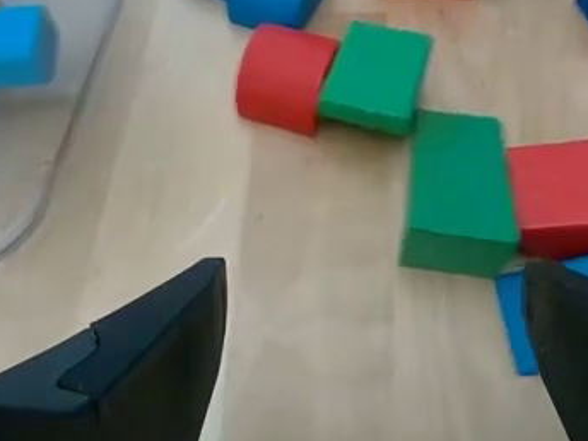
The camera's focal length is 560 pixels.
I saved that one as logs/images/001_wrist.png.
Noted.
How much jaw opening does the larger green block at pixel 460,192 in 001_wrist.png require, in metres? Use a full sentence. The larger green block at pixel 460,192 in 001_wrist.png measures 0.029 m across.
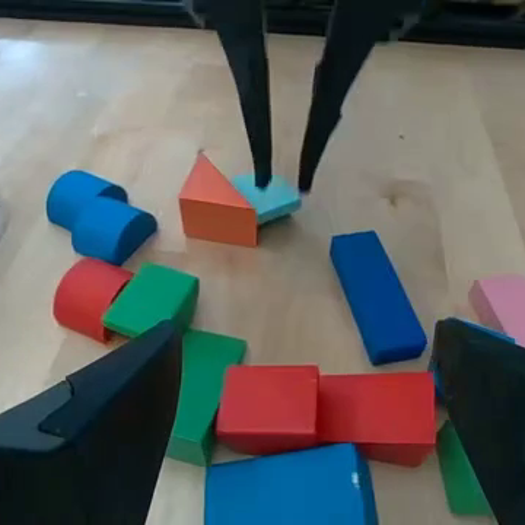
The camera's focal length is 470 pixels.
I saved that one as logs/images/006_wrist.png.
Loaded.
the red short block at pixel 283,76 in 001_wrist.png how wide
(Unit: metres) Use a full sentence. The red short block at pixel 283,76 in 001_wrist.png has a width of 0.029 m.
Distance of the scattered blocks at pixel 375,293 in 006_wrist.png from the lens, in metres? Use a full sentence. The scattered blocks at pixel 375,293 in 006_wrist.png sits 0.226 m from the camera.
